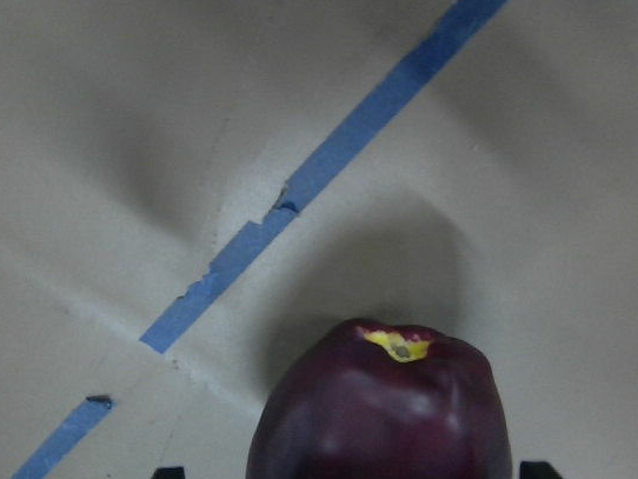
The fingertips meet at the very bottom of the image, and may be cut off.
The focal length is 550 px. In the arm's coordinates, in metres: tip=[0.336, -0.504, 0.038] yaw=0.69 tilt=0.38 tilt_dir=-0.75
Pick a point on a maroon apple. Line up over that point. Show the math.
Maroon apple: pixel (380, 461)
Where the gripper would land: (348, 475)
Gap right in the image ~ 0.006 m
Gap up in the image ~ 0.018 m
Image right, in the arm's axes = (cos(yaw), sin(yaw)) = (cos(0.69), sin(0.69)) = (0.771, 0.637)
Image up, in the arm's axes = (-sin(yaw), cos(yaw)) = (-0.637, 0.771)
Move = gap right * image right + gap up * image up = 0.006 * (0.771, 0.637) + 0.018 * (-0.637, 0.771) = (-0.007, 0.018) m
New position = tip + move = (0.336, -0.504) + (-0.007, 0.018) = (0.329, -0.486) m
Length of the move = sqrt((-0.007)**2 + 0.018**2) = 0.019 m
Lined up before moving (within 0.02 m)? 0.019 < 0.02, so yes
